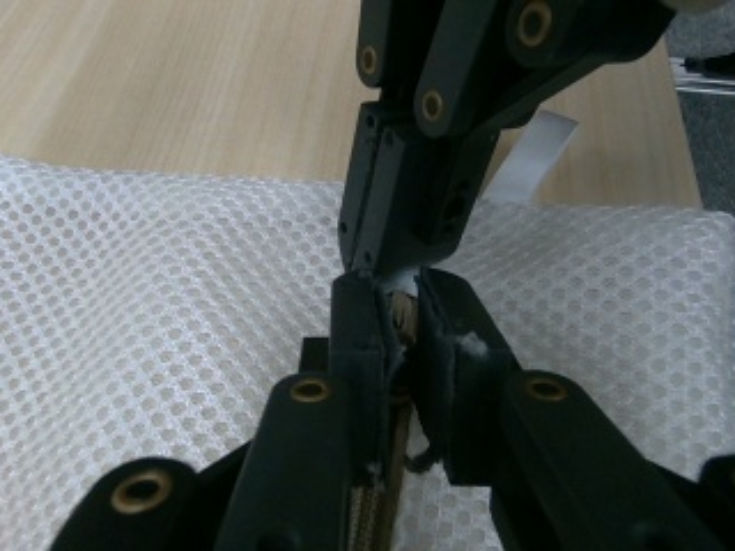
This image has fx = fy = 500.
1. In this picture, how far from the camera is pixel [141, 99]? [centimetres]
15.8 centimetres.
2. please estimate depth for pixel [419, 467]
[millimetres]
85 millimetres.
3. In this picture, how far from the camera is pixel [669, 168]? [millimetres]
146 millimetres.
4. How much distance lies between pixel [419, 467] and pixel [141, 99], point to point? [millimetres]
141 millimetres.
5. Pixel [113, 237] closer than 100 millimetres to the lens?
Nope.
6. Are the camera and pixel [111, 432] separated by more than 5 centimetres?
Yep.
